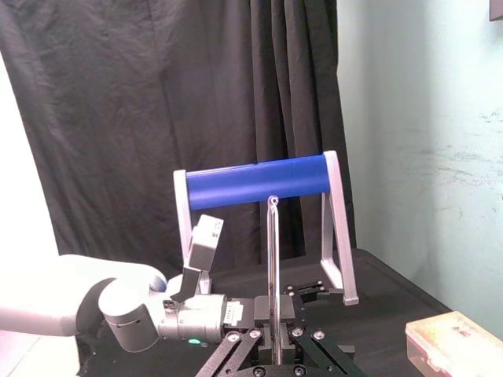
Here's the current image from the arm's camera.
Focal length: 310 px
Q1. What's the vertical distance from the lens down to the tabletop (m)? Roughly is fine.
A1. 0.35 m.

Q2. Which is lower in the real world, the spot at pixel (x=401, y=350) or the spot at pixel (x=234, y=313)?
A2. The spot at pixel (x=401, y=350).

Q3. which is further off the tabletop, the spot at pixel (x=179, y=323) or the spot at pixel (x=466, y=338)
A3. The spot at pixel (x=179, y=323).

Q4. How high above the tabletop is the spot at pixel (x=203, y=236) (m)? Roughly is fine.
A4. 0.25 m.

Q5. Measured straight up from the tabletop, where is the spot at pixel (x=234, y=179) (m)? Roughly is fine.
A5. 0.25 m.

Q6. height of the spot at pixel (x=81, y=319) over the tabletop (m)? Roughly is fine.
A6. 0.14 m.

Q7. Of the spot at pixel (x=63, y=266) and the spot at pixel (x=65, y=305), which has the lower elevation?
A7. The spot at pixel (x=65, y=305).

